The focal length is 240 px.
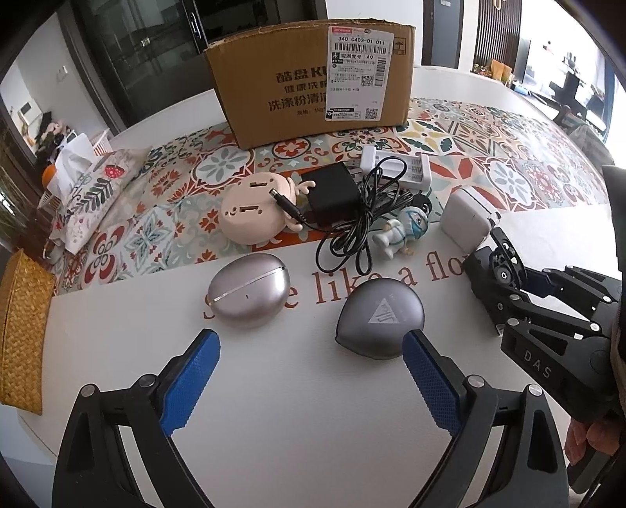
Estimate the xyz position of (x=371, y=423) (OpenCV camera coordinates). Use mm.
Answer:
(41, 106, 133)

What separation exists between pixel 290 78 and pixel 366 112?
0.359ft

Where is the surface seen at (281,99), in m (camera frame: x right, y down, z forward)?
(-0.034, -0.195, 0.231)

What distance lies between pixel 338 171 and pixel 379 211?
0.052 meters

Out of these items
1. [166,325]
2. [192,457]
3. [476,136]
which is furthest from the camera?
[476,136]

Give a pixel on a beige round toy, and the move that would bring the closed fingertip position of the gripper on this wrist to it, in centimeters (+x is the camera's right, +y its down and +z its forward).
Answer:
[254,211], offset (-4.3, -7.7, 5.2)

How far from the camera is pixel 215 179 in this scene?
0.268 m

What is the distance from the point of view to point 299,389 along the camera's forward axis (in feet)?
0.492

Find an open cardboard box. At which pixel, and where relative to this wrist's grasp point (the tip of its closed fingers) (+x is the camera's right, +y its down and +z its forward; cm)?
(313, 78), offset (0.4, -24.7, 8.2)

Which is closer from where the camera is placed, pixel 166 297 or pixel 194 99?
pixel 166 297

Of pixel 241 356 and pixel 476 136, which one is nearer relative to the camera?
pixel 241 356

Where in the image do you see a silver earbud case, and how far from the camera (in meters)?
(249, 289), 0.160 meters

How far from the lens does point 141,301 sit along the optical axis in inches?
7.81

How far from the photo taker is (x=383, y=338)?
13.5 centimetres

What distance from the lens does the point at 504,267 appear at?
5.37 inches

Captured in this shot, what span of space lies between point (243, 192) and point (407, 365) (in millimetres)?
179

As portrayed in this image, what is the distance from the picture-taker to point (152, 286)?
20.5 cm

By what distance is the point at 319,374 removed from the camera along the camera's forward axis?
0.154m

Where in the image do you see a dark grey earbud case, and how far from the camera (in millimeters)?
(380, 319), 139 millimeters

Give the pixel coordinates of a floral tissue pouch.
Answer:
[94, 192]

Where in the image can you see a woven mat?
[20,332]

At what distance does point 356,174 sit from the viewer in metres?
0.239

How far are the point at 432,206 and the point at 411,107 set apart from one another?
237 mm
